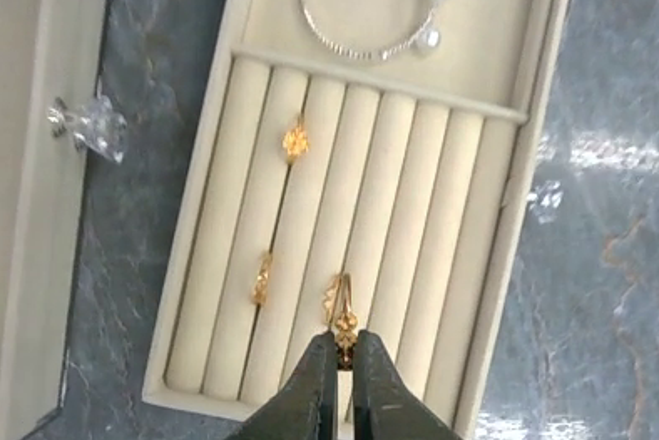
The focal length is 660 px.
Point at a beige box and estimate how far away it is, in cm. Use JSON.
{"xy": [465, 102], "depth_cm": 26.9}
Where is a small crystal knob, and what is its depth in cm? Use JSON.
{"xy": [97, 129], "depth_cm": 22.5}
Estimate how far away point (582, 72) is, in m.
0.296
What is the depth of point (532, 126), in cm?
26.8
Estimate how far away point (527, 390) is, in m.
0.297
